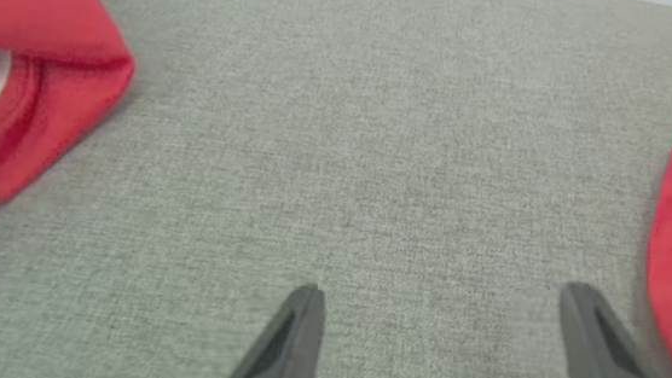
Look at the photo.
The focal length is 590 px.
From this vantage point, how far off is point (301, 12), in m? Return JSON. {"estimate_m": 0.305}
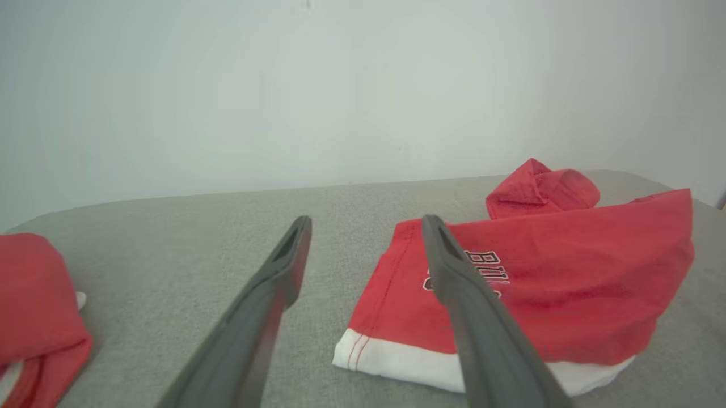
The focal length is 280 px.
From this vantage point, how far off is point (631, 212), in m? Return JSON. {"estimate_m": 0.196}
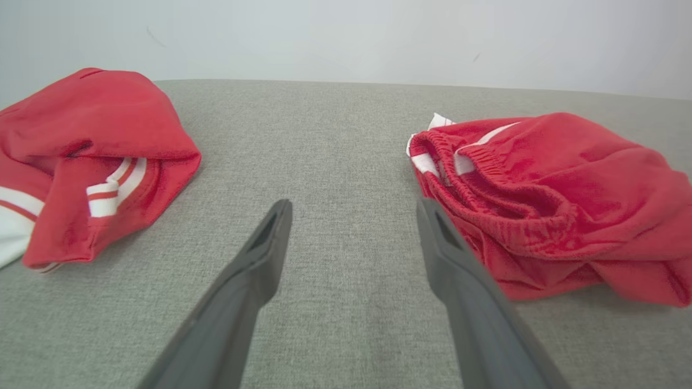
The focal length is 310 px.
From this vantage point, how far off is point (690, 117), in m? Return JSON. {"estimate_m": 0.361}
